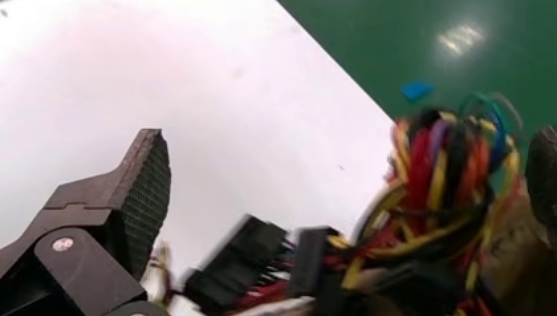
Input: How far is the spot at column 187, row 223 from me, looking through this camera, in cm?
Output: 54.5 cm.
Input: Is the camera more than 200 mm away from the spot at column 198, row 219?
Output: Yes.
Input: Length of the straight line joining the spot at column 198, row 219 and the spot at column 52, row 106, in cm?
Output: 25.0 cm.
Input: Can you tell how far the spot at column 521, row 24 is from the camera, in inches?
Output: 64.4 in.
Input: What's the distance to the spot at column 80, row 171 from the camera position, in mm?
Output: 602 mm.
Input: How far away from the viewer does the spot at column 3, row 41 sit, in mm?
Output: 764 mm.
